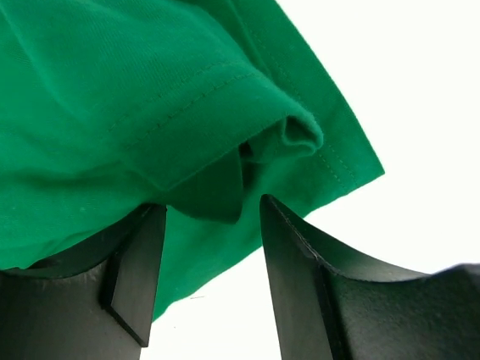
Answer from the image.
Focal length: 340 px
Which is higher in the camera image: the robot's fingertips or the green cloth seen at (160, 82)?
In the camera image, the green cloth seen at (160, 82) appears higher than the robot's fingertips.
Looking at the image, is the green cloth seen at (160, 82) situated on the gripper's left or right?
Looks like left.
